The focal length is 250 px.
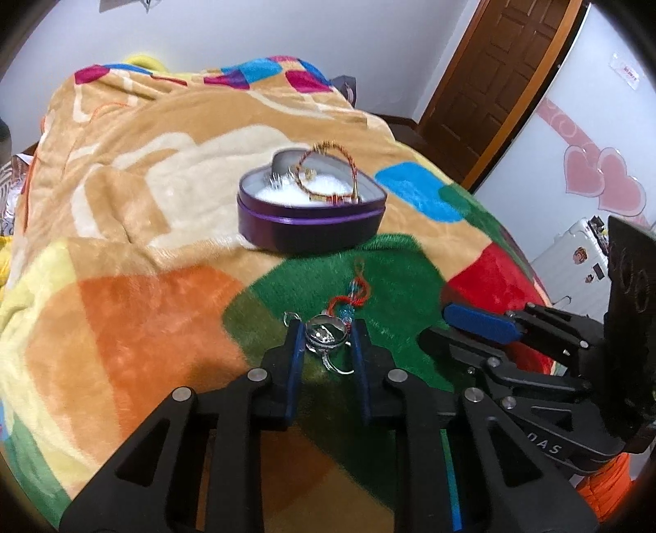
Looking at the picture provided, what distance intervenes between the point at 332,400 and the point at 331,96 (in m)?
0.646

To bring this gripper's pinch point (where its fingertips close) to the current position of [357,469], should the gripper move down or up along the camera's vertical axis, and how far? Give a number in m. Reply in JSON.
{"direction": "down", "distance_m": 0.058}

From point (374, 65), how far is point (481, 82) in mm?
785

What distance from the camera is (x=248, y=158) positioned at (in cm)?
21.8

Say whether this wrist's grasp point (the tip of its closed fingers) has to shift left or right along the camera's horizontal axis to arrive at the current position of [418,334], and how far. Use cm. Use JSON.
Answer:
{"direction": "right", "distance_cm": 5.6}

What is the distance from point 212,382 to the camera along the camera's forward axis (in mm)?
86

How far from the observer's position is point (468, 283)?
177 mm

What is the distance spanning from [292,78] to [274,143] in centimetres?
45.0

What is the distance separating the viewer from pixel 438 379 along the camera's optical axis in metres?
0.127

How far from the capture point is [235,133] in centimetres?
22.4

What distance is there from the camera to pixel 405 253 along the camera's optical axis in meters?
0.178

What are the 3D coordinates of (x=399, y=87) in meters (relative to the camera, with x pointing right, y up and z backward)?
(0.538, 1.347, -1.516)

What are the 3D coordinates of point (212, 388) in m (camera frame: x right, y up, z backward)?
(-0.046, -0.050, -0.085)

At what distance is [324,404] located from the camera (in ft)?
0.357

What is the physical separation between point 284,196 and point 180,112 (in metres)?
0.183

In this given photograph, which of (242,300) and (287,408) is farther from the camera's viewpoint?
(242,300)

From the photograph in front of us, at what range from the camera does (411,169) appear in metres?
0.273

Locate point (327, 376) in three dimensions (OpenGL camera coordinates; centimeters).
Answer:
(0.0, -5.7, -12.1)

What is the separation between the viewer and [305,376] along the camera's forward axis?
11.7 centimetres

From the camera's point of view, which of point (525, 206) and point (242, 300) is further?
point (525, 206)

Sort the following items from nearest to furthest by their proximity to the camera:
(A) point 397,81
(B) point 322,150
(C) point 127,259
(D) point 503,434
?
(D) point 503,434
(C) point 127,259
(B) point 322,150
(A) point 397,81

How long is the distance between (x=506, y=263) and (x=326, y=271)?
185 millimetres

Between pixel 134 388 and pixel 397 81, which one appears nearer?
pixel 134 388

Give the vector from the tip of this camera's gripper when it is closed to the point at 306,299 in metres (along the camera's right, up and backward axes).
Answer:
(-0.013, 0.014, -0.015)

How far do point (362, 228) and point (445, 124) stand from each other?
6.605 ft

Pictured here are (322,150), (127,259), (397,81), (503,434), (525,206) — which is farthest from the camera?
(397,81)

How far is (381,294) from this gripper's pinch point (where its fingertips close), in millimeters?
46
